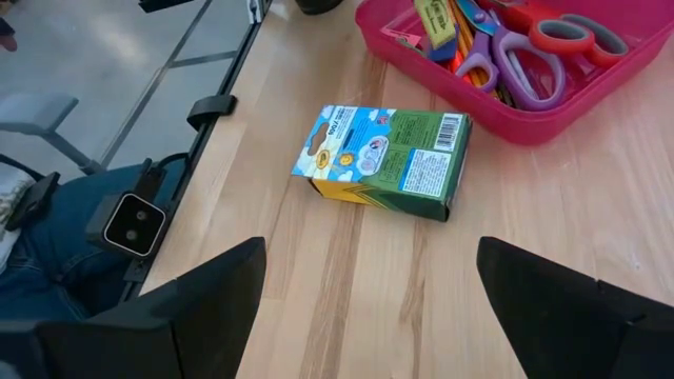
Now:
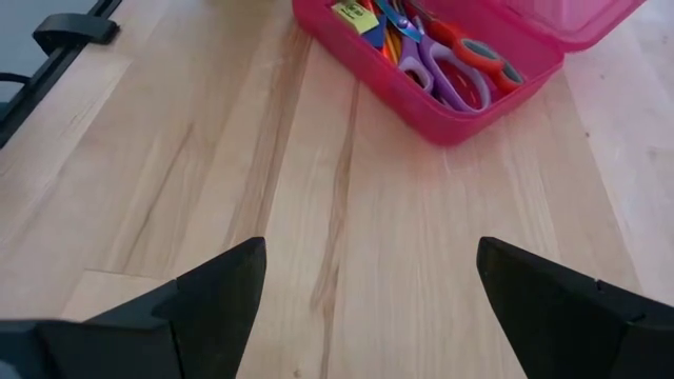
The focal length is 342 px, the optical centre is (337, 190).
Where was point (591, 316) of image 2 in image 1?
on the gripper
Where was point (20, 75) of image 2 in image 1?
[183, 152]
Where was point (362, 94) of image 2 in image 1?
[438, 107]
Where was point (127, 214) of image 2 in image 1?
hidden
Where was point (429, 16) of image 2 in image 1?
[503, 3]
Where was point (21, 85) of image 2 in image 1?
[183, 160]
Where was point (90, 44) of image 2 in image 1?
[220, 117]
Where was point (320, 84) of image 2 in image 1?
[397, 107]
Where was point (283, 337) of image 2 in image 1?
[377, 347]
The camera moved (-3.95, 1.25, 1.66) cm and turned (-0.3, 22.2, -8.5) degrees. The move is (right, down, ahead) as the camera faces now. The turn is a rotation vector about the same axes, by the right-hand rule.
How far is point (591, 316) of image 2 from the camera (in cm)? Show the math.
Same point in image 1: it moves with the camera, so can't triangulate
Estimated depth ≈ 6.4 cm
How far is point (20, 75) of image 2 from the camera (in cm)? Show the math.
Same point in image 1: (183, 152)
Lens distortion: small
Corrected for the turn = (183, 152) rotated by (0.3, -22.2, 8.5) degrees = (-11, 96)
Parallax in x = -11 - 20 = -31 px
Pixels from centre = -11 - 337 = -348 px
Depth = (focal length × move right - pixels from centre × move ahead) / parallax = (342 × (-3.95) - (-348) × 1.66) / (-31) = (-1350.9 - (-577.68)) / (-31) = -773.22 / (-31) = 24.9 cm
